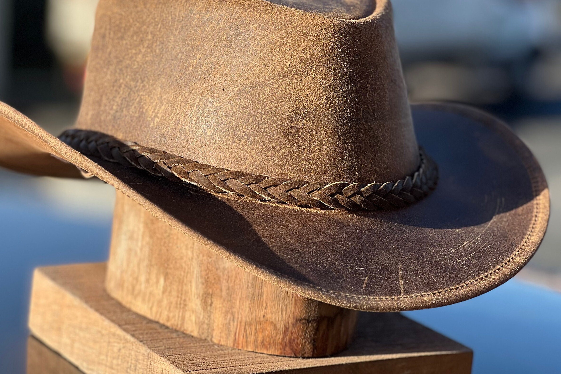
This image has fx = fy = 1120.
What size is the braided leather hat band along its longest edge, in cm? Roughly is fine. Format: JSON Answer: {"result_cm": 20}
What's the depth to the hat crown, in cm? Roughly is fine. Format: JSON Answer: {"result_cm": 59}
